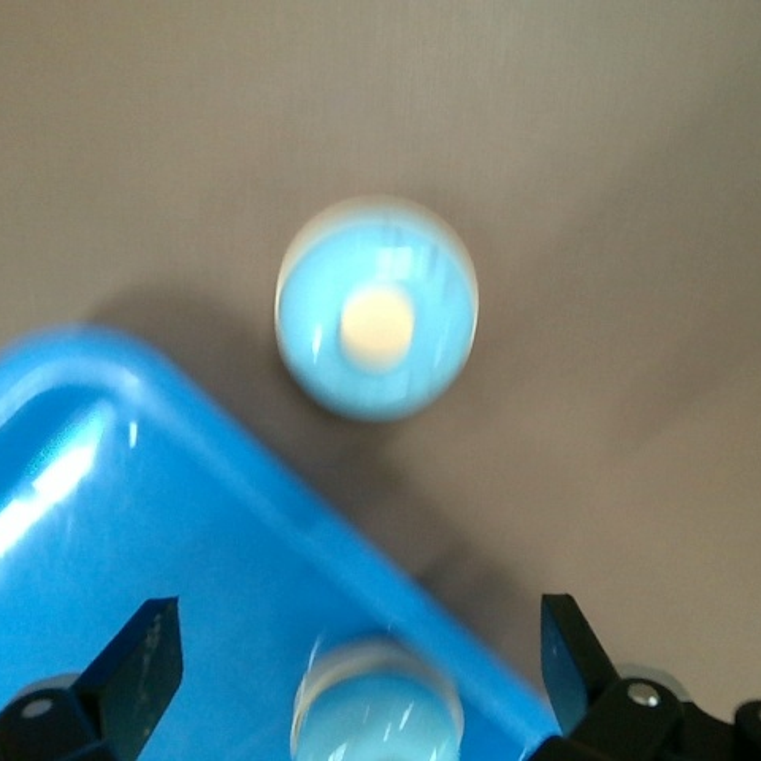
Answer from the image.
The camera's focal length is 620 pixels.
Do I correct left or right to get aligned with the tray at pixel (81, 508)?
left
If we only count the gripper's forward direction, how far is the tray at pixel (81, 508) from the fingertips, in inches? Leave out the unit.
1.9
